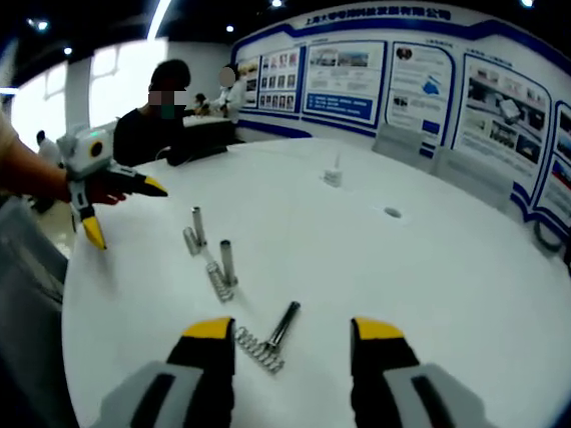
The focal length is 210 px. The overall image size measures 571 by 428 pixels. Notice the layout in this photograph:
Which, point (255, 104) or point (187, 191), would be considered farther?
point (255, 104)

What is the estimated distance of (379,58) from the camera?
1.639m

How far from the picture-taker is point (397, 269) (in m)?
0.259

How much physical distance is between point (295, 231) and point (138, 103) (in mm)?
4532

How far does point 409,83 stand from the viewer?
1.521 metres

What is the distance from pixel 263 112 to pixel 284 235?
3.714m

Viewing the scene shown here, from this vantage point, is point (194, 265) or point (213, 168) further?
point (213, 168)

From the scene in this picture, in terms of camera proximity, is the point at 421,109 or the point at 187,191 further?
the point at 421,109

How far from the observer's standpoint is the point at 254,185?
0.476 meters

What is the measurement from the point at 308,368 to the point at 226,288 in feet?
0.396

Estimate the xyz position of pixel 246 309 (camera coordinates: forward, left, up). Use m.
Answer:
(0.199, 0.040, -0.098)

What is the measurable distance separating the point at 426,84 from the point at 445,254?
2.010 metres

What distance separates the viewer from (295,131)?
119.40 inches

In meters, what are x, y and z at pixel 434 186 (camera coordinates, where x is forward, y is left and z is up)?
(0.630, -0.544, 0.107)

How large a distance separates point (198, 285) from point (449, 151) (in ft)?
3.423

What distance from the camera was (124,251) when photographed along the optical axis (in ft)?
0.814

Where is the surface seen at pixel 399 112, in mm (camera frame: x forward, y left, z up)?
(1742, -1144, 1052)

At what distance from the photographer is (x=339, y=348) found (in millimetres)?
163

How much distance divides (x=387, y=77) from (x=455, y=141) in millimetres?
960

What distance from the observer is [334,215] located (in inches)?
14.99

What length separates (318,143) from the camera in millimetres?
998

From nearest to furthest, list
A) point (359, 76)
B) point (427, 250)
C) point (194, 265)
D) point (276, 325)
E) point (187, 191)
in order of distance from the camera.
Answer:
point (276, 325)
point (194, 265)
point (427, 250)
point (187, 191)
point (359, 76)

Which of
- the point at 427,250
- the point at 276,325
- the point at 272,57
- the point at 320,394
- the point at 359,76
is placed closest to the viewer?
the point at 320,394
